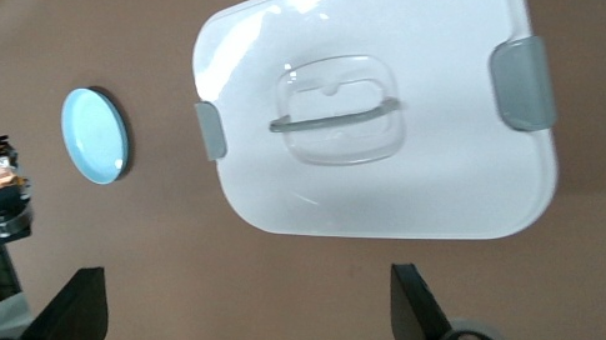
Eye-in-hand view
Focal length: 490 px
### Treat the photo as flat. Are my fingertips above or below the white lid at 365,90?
below

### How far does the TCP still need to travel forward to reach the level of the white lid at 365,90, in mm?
254 mm

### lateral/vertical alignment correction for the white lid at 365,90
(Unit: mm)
right 86 mm, up 37 mm

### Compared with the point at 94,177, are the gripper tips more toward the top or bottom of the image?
bottom

